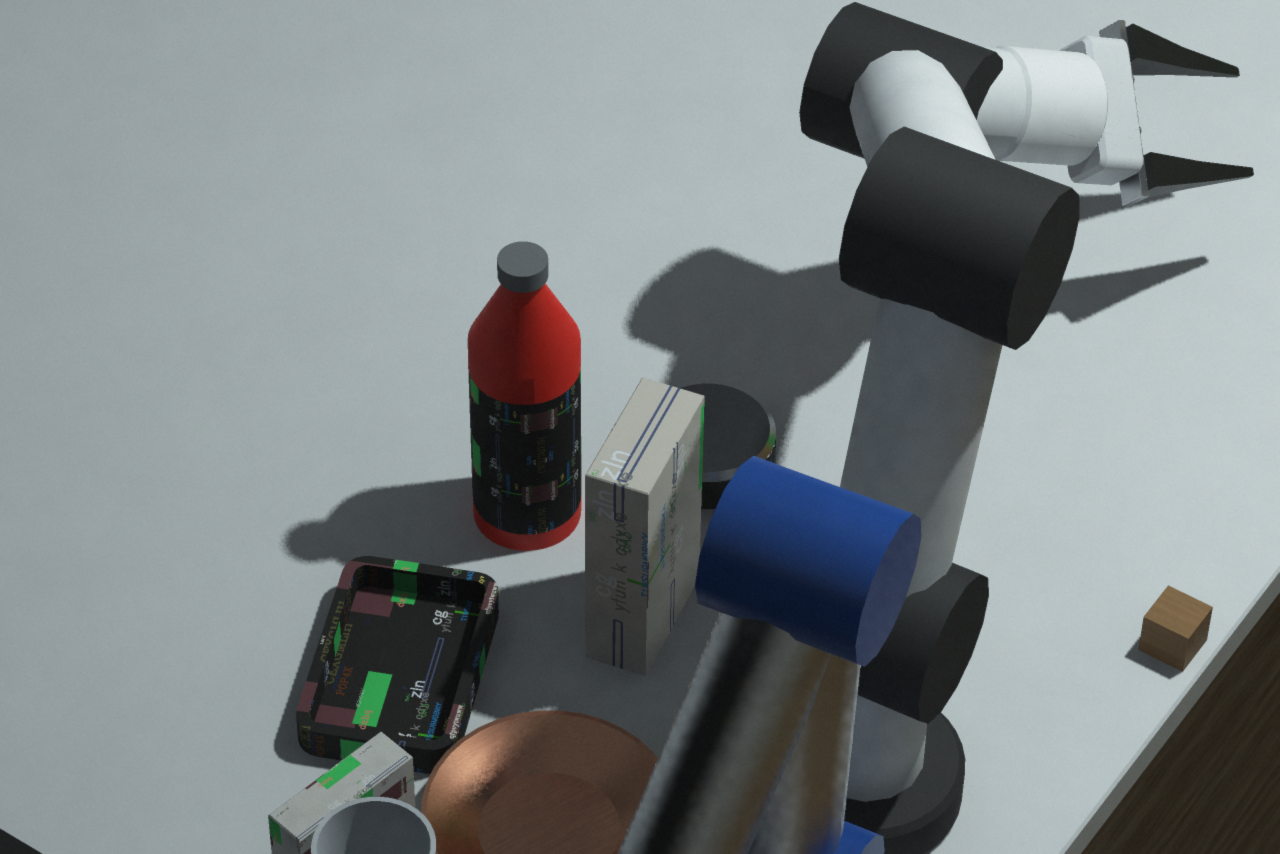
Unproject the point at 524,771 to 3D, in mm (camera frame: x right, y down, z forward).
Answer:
(-68, 202, 2228)

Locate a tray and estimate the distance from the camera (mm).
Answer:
(398,659), 2290 mm

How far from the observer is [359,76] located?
2.66 metres

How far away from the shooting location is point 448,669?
2285 millimetres

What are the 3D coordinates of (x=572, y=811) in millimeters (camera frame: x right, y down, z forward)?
(-39, 223, 2209)

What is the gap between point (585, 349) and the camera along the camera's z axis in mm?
2479

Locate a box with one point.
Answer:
(643, 525)

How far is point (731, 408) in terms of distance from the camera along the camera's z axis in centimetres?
239.4

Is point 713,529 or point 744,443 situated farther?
point 744,443

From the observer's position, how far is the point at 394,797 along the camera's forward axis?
2.16m

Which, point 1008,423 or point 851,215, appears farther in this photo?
point 1008,423

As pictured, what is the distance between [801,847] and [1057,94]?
1.983 ft

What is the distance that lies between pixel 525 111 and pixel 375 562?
449mm

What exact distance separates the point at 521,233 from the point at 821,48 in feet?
1.02

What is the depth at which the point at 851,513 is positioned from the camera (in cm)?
184.6

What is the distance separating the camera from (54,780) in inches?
87.68

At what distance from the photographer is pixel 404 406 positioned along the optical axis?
2.44m

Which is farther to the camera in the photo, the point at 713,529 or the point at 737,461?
the point at 737,461

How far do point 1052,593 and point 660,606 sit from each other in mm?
250
